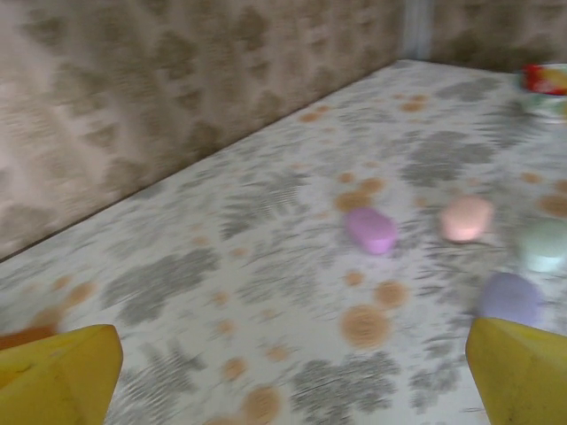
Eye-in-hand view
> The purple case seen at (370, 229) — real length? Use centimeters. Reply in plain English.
The span of the purple case seen at (370, 229) along its longest direction is 5.7 centimetres.
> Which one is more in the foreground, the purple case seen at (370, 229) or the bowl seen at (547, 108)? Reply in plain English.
Between the bowl seen at (547, 108) and the purple case seen at (370, 229), the nearer to the camera turns out to be the purple case.
